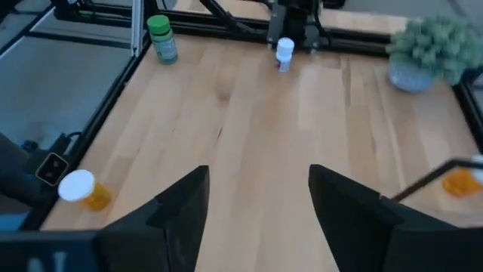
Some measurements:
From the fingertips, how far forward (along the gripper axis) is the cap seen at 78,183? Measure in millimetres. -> 198
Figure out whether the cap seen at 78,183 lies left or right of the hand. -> left
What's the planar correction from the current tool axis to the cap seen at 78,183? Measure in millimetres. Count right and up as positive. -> (-238, -127)
